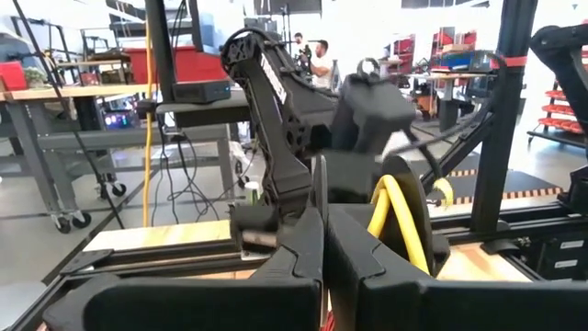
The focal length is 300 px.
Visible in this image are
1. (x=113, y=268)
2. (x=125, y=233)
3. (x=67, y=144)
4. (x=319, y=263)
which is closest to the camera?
(x=319, y=263)

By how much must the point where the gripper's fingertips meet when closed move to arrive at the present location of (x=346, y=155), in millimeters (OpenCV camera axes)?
(31, -29, 133)

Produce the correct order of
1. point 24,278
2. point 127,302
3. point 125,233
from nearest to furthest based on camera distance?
point 127,302
point 125,233
point 24,278

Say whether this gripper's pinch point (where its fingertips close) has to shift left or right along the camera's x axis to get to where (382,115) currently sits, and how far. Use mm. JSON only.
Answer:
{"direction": "right", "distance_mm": 66}

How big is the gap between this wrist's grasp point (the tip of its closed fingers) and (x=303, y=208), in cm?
37.3

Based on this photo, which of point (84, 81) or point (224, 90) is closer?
point (224, 90)

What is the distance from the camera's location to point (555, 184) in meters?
2.366

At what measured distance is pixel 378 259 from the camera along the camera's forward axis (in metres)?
0.065

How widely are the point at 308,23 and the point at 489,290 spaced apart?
214.39 inches

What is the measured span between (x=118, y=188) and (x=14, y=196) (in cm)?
107.8

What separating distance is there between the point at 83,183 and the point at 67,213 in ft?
1.941

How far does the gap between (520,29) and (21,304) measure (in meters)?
2.130

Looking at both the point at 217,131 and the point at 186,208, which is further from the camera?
the point at 186,208

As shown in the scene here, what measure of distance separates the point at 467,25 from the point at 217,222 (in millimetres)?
5640

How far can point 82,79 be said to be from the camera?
2035mm

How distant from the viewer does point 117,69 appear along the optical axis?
1.957 m

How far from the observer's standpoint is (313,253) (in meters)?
0.069

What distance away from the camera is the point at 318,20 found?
4.910 metres

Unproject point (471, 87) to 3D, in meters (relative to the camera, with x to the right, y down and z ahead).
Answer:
(2.430, -1.117, 4.095)

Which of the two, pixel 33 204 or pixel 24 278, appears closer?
pixel 24 278

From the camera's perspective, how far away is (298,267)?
62 millimetres

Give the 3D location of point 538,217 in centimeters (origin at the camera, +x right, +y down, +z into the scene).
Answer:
(48.8, 9.9, 59.3)

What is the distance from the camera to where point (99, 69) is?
200.2cm

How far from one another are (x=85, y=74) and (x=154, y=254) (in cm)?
206.5

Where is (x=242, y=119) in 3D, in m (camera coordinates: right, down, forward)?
(-0.152, -0.136, 0.836)

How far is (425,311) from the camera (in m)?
0.038

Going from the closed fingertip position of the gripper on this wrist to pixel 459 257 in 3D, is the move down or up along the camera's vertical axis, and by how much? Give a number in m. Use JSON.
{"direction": "down", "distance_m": 0.135}
